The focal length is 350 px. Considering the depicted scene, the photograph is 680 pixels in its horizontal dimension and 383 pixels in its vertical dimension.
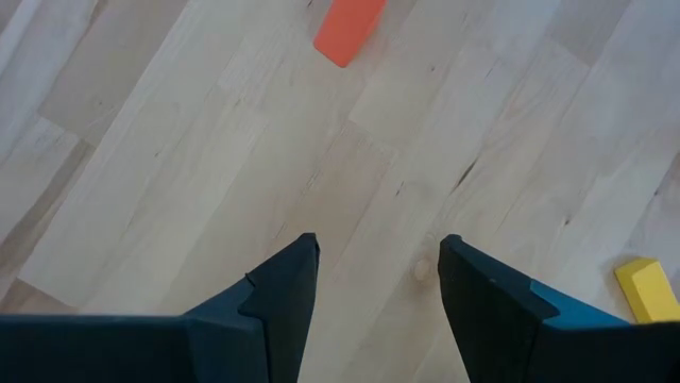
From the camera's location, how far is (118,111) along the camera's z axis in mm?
238

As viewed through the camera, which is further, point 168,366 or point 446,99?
point 446,99

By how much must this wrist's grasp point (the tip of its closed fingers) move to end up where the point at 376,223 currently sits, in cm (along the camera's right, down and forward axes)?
(1.5, 0.2, 14.5)

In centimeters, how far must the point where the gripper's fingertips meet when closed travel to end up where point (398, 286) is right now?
15.9

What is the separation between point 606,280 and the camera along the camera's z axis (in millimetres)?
273

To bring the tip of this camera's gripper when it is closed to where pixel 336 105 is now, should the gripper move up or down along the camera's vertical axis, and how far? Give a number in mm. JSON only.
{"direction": "up", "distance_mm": 84}

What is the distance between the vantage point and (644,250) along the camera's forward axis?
0.905ft

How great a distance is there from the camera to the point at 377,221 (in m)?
0.255

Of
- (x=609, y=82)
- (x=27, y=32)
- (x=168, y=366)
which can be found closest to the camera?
(x=168, y=366)

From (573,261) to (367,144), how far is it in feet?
0.617

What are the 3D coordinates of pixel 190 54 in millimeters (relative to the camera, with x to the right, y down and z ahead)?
(-108, -100, 243)

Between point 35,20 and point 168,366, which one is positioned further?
point 35,20

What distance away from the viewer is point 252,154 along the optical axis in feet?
0.810

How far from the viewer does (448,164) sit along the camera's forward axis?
0.852ft

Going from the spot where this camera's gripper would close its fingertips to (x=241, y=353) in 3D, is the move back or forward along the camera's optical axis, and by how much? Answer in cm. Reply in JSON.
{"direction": "back", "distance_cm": 5.7}

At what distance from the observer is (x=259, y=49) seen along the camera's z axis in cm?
24.7

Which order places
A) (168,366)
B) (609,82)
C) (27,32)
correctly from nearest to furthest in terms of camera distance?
(168,366), (27,32), (609,82)

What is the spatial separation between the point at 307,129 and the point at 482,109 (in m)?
0.134

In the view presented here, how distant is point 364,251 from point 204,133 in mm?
143

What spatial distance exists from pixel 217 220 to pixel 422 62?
0.190 metres

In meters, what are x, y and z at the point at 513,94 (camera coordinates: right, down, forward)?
(0.132, -0.078, 0.264)

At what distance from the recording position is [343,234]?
253 mm

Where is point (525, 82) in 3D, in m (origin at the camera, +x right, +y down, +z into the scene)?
(0.142, -0.087, 0.265)

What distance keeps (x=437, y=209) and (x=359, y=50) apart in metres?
0.131

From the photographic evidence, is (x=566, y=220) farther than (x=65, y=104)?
Yes

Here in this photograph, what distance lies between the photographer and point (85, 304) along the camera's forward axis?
0.235 metres

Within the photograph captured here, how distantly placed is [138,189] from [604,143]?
13.97 inches
